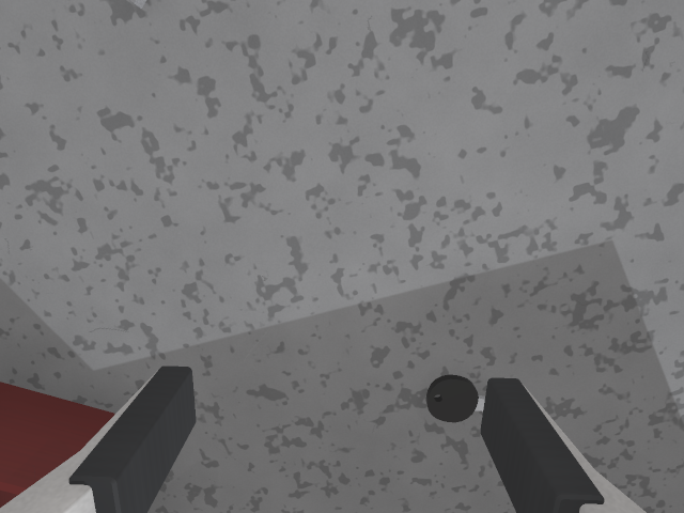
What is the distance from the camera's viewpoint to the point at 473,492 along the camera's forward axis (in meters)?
0.21

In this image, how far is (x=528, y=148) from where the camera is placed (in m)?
0.16

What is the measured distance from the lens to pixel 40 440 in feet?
0.56

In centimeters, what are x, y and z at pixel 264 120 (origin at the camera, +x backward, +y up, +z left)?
(-15.8, 5.3, 3.0)

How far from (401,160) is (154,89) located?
0.10 m

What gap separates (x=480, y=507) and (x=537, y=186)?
6.50 inches

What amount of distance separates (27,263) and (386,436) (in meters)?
0.18

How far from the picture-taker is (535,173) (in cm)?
16.2

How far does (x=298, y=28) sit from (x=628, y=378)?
8.19 inches

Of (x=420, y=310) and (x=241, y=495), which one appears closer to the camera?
(x=420, y=310)

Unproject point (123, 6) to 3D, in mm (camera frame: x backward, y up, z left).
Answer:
(-148, 91, 80)

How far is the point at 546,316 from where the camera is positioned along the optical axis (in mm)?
180

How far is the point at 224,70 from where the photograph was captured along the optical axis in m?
0.15

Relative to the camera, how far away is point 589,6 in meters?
0.14

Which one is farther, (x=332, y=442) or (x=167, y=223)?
(x=332, y=442)

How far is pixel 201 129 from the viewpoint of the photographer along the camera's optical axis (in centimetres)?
16.0

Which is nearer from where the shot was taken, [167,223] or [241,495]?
[167,223]
